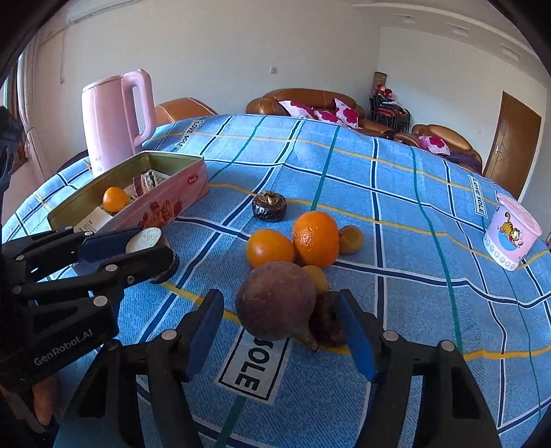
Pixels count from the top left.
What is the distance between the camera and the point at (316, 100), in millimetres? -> Around 2418 mm.
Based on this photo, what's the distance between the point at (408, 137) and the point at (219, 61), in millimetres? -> Around 2817 mm.
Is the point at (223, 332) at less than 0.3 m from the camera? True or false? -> True.
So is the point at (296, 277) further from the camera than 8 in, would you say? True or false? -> False.
